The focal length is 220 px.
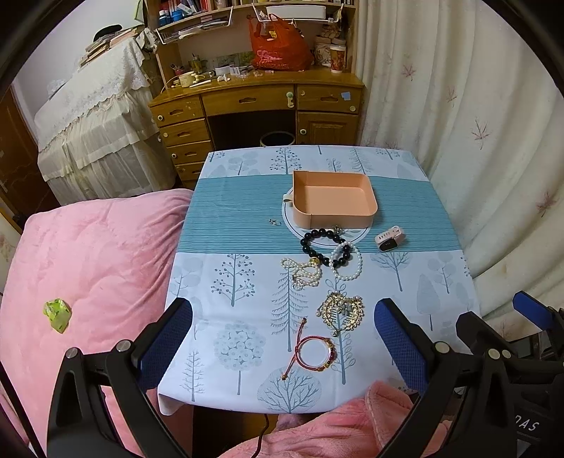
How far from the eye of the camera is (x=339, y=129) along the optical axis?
3.472 feet

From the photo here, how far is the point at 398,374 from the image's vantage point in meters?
0.277

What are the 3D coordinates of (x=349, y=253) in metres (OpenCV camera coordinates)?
(0.131, 0.027, 0.402)

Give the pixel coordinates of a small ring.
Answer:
(275, 222)

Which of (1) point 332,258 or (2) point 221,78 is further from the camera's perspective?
(2) point 221,78

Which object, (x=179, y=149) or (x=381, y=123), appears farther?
(x=179, y=149)

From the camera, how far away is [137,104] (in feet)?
3.006

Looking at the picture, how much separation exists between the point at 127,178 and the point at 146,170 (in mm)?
219

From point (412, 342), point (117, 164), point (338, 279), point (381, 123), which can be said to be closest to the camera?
point (412, 342)

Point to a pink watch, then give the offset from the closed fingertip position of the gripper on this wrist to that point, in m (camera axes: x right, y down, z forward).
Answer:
[390,240], offset (0.219, -0.033, 0.265)

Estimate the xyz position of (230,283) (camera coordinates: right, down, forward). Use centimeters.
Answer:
(-9.4, 8.3, 39.2)

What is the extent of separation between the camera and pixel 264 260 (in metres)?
0.414

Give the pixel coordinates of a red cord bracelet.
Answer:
(314, 352)

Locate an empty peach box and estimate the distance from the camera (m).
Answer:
(335, 202), 0.482 m

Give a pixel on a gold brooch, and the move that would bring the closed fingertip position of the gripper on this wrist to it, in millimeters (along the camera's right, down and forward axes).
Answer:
(341, 312), offset (105, 92, 219)

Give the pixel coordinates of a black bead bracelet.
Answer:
[326, 247]

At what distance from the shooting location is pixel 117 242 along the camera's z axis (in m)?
0.610

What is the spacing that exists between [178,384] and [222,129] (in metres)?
1.368

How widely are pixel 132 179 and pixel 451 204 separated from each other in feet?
5.687

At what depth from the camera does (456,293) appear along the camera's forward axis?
0.338 metres

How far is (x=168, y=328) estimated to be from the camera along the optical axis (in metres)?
0.083

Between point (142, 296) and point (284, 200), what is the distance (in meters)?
0.479

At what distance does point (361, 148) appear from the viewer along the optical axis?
601 mm
